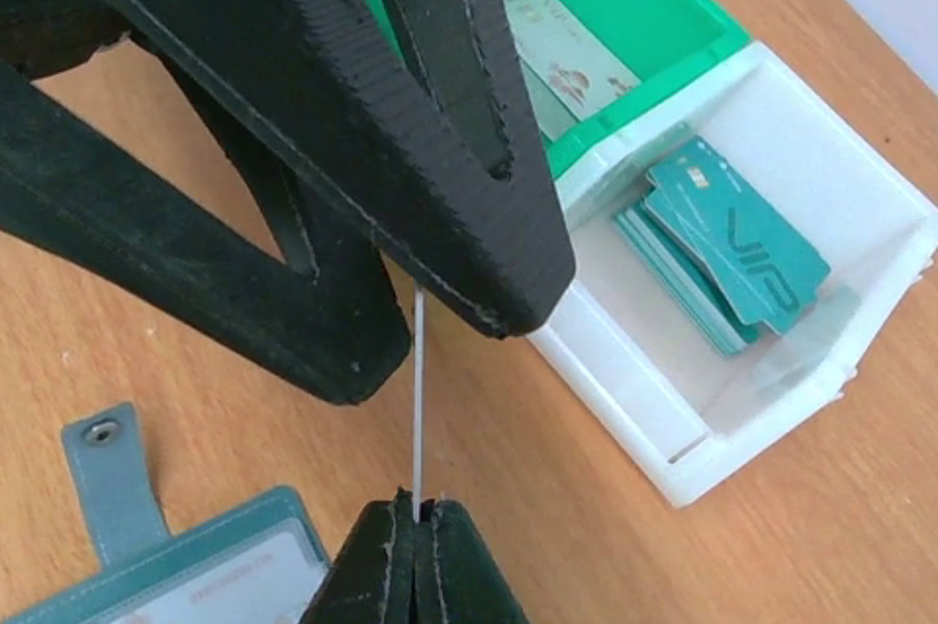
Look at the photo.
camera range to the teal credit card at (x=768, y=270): 35 cm
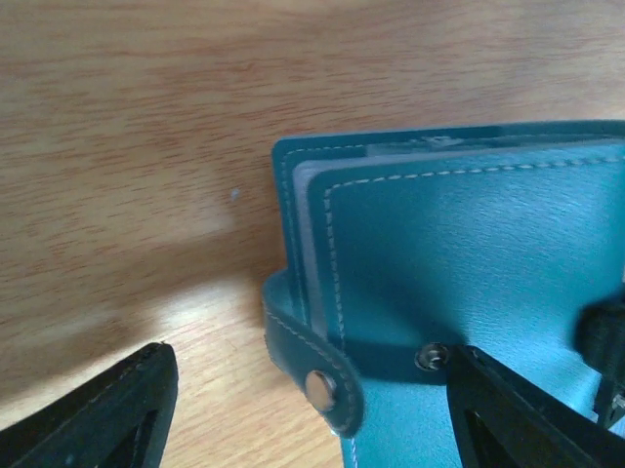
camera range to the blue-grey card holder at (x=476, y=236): 8 cm
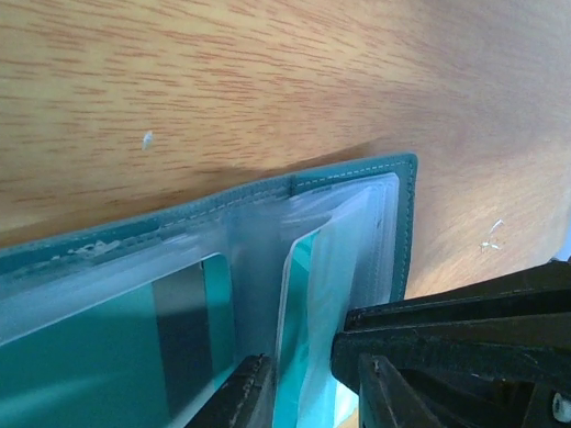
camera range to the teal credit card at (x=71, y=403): 8 cm
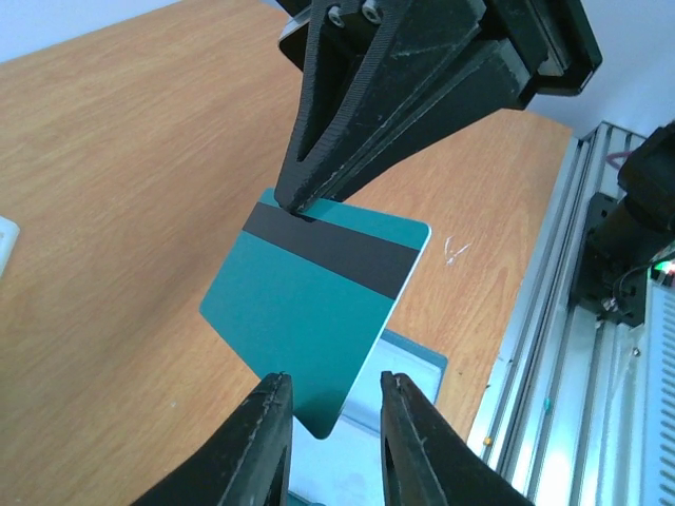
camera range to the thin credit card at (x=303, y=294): 12 cm
